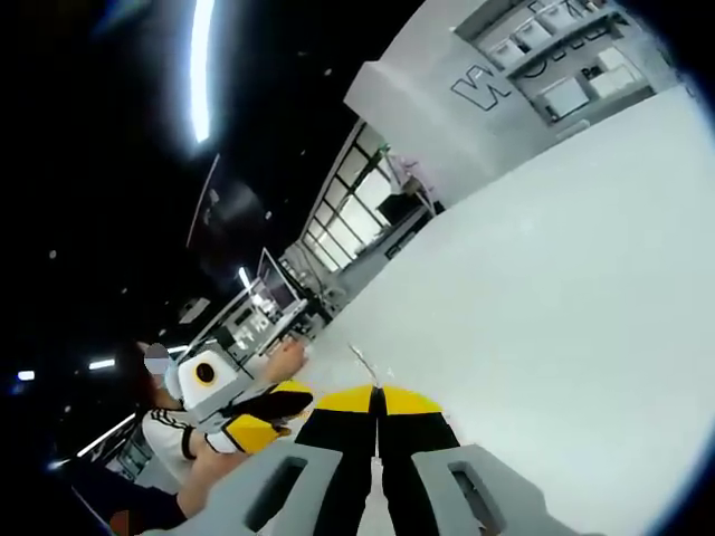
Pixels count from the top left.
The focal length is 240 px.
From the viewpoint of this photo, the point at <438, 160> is eight feet away.
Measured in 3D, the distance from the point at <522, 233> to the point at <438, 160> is eight feet.
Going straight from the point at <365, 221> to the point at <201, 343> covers fifteen feet.
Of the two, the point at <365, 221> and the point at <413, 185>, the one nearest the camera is the point at <413, 185>.
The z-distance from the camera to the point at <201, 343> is fourteen feet.
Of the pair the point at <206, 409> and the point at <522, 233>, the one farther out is the point at <522, 233>.
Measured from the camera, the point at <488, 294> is one foot away.
